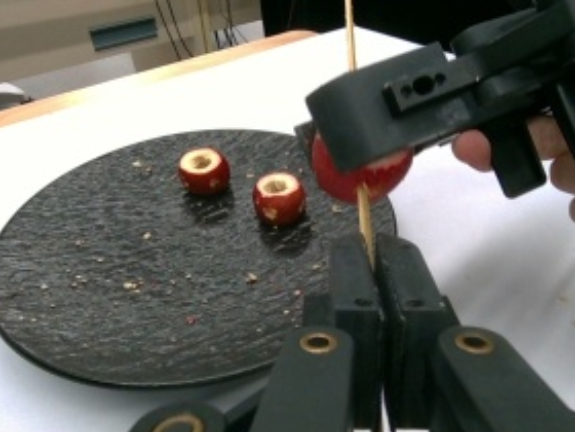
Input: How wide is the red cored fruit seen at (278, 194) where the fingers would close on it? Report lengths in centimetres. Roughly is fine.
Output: 3 cm.
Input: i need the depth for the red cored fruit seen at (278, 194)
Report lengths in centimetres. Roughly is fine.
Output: 25 cm.
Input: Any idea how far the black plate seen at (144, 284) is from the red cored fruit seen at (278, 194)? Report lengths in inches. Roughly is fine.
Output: 3 in.
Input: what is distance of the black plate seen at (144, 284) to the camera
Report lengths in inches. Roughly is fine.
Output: 9 in.
